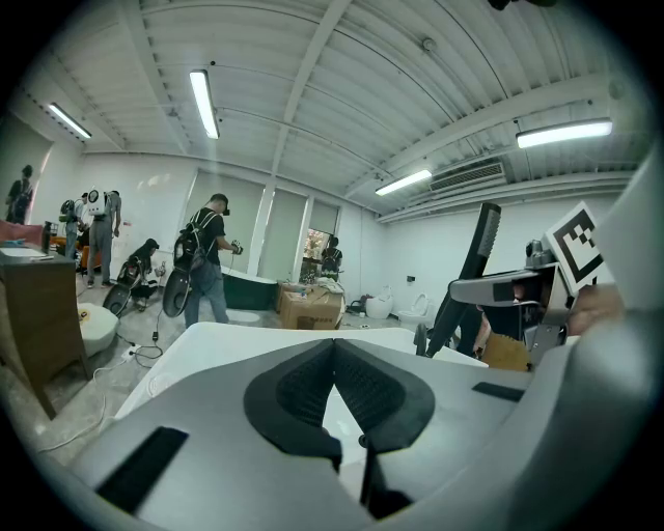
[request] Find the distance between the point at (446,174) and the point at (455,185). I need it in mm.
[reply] about 348 mm
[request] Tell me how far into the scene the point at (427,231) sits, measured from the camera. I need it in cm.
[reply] about 443.8 cm
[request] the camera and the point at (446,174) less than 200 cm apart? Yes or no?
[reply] no
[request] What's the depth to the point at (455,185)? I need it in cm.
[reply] about 300.1 cm
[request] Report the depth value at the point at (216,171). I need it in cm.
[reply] about 334.6 cm
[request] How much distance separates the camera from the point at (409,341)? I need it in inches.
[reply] about 50.0 in
